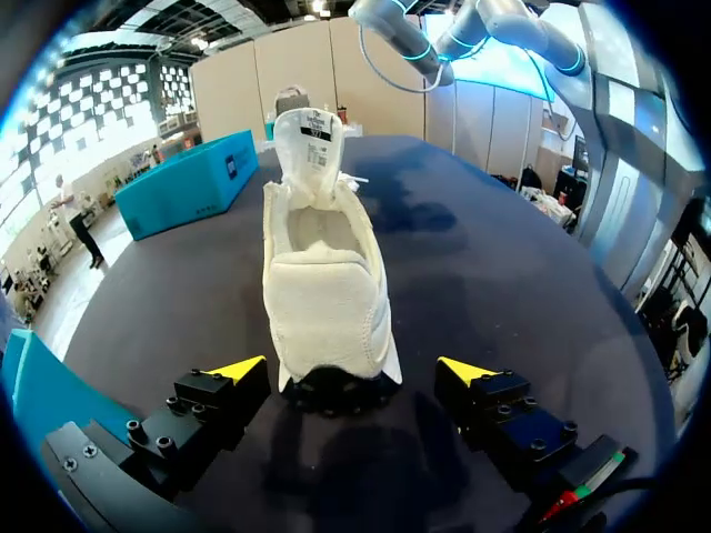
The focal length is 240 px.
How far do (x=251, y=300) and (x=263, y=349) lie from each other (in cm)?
6.6

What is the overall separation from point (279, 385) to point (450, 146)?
244.9cm

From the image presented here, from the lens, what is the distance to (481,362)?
16.5cm

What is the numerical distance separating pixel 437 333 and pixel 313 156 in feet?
0.627

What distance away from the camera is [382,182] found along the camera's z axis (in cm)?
45.8

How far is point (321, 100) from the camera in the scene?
1695 millimetres

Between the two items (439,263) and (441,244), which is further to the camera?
(441,244)

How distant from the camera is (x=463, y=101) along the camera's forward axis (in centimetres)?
164.3

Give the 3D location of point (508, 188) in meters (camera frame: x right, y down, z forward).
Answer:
(0.366, -0.199, 0.442)

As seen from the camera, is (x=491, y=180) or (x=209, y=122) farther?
(x=209, y=122)

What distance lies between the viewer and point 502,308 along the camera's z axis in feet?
0.666

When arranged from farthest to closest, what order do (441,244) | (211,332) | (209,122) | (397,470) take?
1. (209,122)
2. (441,244)
3. (211,332)
4. (397,470)

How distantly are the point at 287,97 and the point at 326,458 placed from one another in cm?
204.4

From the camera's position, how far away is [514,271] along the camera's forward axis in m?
0.240

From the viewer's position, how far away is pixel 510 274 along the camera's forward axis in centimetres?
23.6

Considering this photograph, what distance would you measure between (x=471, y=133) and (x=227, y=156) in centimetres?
237.5

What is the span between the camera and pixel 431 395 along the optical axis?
0.151m

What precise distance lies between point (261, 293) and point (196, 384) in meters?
0.191

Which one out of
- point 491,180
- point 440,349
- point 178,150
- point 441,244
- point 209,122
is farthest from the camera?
point 178,150

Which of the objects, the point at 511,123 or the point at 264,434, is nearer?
the point at 264,434

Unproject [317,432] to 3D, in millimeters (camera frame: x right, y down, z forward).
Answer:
(-26, 113, 137)

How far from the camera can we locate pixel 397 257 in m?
0.274

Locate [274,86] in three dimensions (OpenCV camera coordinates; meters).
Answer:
(-0.745, -1.769, 1.619)
